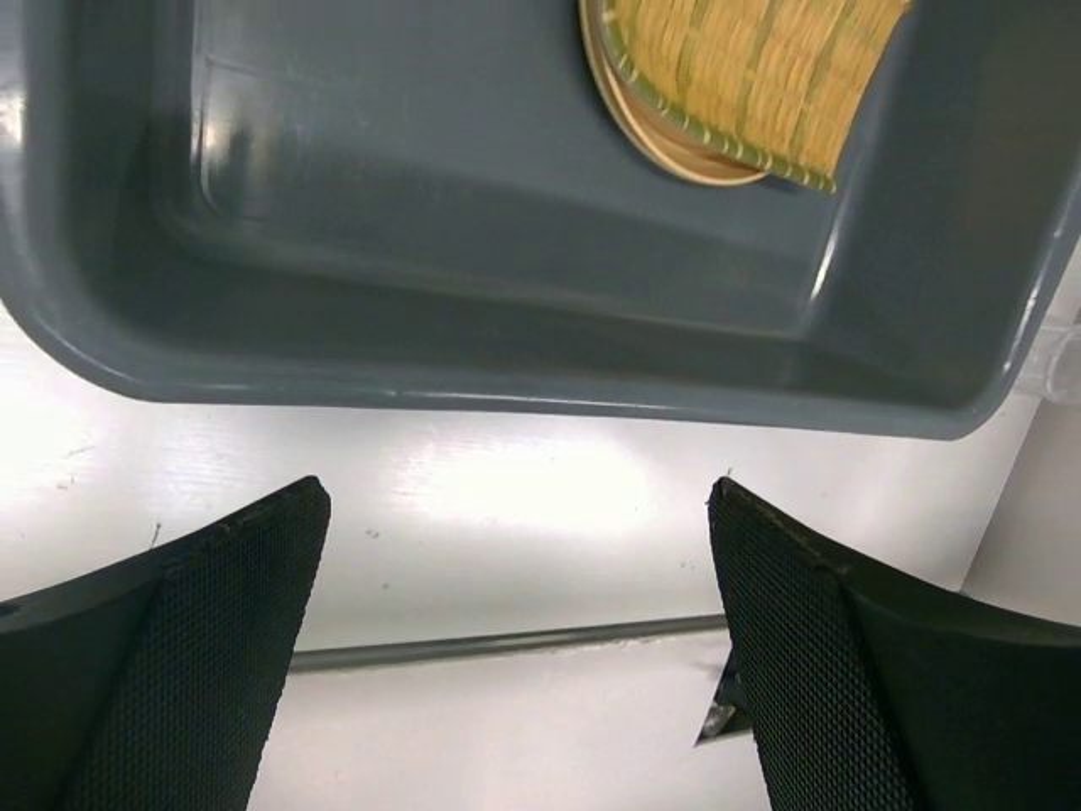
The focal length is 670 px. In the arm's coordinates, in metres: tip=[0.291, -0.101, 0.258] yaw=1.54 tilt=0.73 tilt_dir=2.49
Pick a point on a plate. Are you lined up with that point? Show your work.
Plate: pixel (676, 152)
Going straight down, the gripper lands at: (392, 379)
Gap right in the picture ≈ 0.192 m
Gap up in the picture ≈ 0.087 m
Picture right, in the arm's axes = (cos(yaw), sin(yaw)) = (cos(1.54), sin(1.54)) = (0.031, 1.000)
Picture up, in the arm's axes = (-sin(yaw), cos(yaw)) = (-1.000, 0.031)
Move = gap right * picture right + gap up * picture up = 0.192 * (0.031, 1.000) + 0.087 * (-1.000, 0.031) = (-0.081, 0.195) m
Target = tip + move = (0.291, -0.101) + (-0.081, 0.195) = (0.210, 0.094) m
Distance to move = sqrt((-0.081)^2 + 0.195^2) = 0.211 m
Lined up (within 0.02 m)? 0.211 >= 0.02, so no
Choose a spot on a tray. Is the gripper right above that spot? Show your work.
Tray: pixel (423, 152)
Going straight down, the gripper lands at: (392, 379)
Gap right in the picture ≈ 0.057 m
Gap up in the picture ≈ 0.084 m
Picture right, in the arm's axes = (cos(yaw), sin(yaw)) = (cos(1.54), sin(1.54)) = (0.031, 1.000)
Picture up, in the arm's axes = (-sin(yaw), cos(yaw)) = (-1.000, 0.031)
Move = gap right * picture right + gap up * picture up = 0.057 * (0.031, 1.000) + 0.084 * (-1.000, 0.031) = (-0.082, 0.060) m
Target = tip + move = (0.291, -0.101) + (-0.082, 0.060) = (0.209, -0.041) m
Distance to move = sqrt((-0.082)^2 + 0.060^2) = 0.102 m
Lined up (within 0.02 m)? 0.102 >= 0.02, so no
